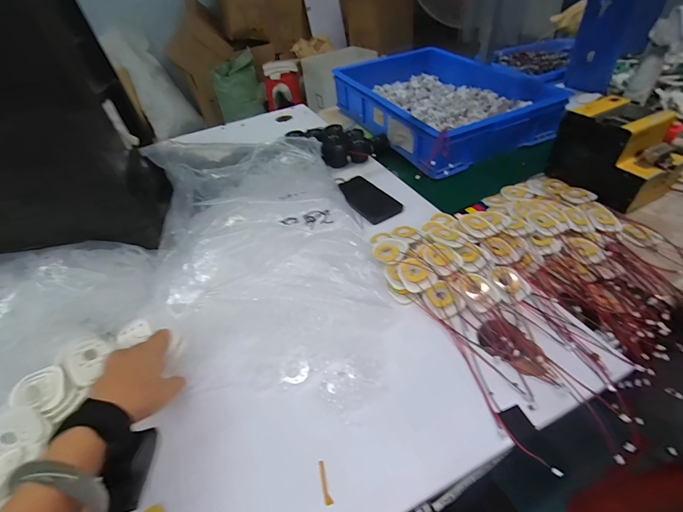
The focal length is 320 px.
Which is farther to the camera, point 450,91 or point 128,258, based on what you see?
point 450,91

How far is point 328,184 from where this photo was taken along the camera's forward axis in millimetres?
677

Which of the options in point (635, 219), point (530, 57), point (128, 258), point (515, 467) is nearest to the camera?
point (128, 258)

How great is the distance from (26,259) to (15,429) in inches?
8.95

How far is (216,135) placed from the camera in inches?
43.34

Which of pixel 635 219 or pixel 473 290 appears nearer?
pixel 473 290

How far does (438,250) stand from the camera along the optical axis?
20.04 inches

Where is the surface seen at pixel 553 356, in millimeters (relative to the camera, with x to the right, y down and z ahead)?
(261, 124, 400)

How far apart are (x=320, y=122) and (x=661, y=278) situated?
895 mm

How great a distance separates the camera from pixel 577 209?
1.987 ft

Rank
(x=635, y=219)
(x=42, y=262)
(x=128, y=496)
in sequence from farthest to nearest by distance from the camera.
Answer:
(x=635, y=219)
(x=42, y=262)
(x=128, y=496)

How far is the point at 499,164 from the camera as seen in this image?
811 mm

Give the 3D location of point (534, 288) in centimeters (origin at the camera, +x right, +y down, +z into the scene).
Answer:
(28.1, 4.7, 47.2)

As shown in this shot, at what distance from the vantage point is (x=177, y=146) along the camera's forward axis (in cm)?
65.3

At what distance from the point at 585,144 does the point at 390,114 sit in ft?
1.455

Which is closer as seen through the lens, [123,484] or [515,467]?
[123,484]

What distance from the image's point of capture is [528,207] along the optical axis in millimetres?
600

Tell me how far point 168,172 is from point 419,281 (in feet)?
1.613

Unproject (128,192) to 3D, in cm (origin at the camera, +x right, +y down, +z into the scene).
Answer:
(-34.1, -10.2, 51.7)

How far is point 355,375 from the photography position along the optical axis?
0.402 metres

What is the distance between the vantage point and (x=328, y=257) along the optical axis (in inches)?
19.11

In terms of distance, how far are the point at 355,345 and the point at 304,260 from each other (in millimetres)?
138

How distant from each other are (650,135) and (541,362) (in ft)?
1.593
